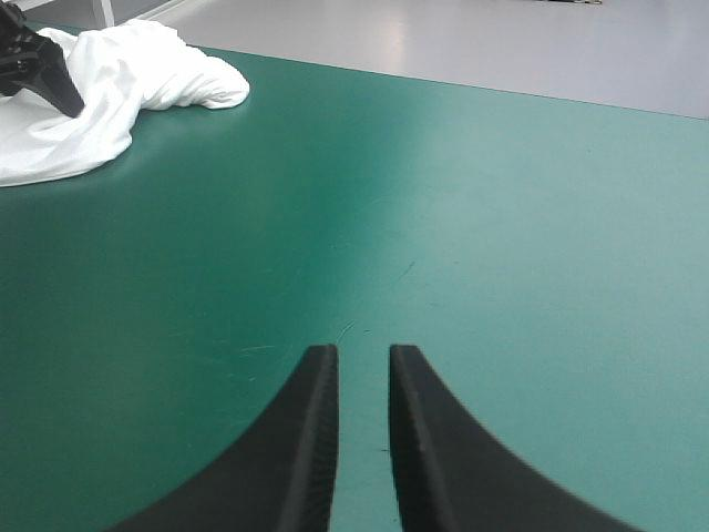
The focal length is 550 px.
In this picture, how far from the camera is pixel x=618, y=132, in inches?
25.8 inches
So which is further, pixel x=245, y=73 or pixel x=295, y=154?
pixel x=245, y=73
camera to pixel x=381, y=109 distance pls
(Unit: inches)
27.2 inches
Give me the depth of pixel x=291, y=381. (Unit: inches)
3.9 inches
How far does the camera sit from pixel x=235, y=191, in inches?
20.6 inches
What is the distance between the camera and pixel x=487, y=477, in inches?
2.8 inches
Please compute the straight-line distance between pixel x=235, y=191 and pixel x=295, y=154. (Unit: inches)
3.7 inches
